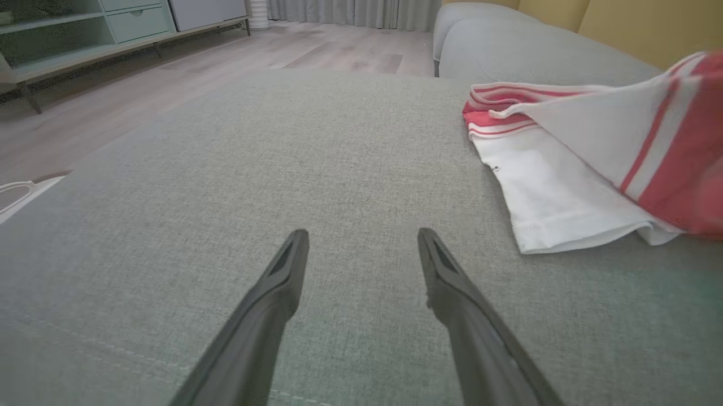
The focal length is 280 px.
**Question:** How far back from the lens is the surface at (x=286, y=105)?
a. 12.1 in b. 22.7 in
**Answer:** a

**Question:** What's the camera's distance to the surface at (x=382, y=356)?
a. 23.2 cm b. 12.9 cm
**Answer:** b

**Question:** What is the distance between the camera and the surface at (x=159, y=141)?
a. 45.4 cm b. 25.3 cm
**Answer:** b

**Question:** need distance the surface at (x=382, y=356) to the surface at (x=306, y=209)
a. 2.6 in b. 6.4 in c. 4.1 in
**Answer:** c

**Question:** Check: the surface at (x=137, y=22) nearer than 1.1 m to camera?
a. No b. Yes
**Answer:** a

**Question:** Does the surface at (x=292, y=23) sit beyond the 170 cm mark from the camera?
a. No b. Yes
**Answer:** b

